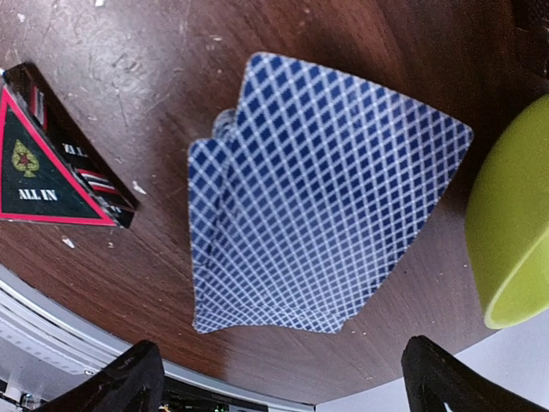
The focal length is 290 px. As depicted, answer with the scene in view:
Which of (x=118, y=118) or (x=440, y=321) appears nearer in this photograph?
(x=118, y=118)

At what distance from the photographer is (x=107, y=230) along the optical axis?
105 mm

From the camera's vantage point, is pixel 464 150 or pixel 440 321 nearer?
pixel 464 150

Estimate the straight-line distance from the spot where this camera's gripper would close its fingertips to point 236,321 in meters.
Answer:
0.03

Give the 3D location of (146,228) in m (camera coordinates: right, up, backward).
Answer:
(-0.052, -0.010, -0.107)

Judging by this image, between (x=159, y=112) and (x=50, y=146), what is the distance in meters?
0.04

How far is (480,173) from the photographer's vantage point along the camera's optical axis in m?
0.09

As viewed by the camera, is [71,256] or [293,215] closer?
[293,215]

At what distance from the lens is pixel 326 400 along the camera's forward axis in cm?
35.3

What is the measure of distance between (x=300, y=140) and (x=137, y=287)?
4.57 inches

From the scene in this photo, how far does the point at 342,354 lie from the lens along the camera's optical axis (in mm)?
218

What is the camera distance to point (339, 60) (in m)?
0.07

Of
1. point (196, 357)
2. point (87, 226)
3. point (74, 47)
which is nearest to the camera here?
point (74, 47)

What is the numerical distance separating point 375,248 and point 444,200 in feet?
0.17

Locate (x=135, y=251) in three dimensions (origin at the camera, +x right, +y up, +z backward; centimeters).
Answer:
(-6.2, -2.1, -11.5)

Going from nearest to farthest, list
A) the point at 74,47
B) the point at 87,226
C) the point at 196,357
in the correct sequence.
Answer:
the point at 74,47 → the point at 87,226 → the point at 196,357

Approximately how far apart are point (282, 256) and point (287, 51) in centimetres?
5.8

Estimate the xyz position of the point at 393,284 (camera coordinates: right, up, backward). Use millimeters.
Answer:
(65, -46, -153)

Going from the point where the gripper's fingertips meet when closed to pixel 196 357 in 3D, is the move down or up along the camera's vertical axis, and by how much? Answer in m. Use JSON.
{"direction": "down", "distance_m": 0.062}

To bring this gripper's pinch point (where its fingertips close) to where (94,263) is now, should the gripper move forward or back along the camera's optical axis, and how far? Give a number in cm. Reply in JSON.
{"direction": "forward", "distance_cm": 2.6}

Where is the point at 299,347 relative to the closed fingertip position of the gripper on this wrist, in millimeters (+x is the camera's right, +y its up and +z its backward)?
(14, -50, -102)

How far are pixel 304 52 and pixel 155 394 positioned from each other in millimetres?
124

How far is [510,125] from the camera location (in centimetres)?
7.8

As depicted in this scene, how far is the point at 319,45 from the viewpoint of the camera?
0.233 feet

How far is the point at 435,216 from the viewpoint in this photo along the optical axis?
0.393 feet

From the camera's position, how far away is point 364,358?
236 millimetres

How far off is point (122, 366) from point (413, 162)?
0.10m
